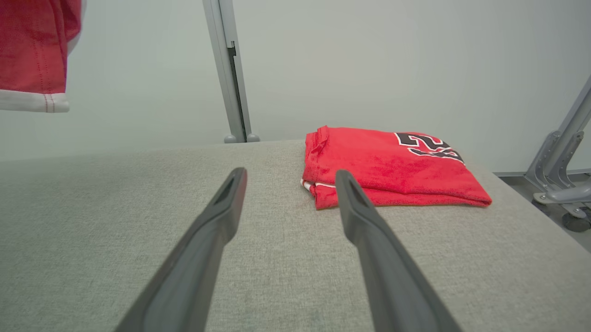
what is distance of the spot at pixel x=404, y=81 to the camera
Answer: Roughly 607 millimeters.
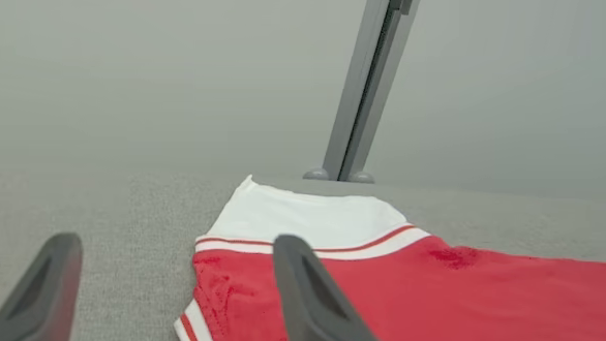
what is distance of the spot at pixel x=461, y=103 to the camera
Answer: Roughly 783 millimeters.
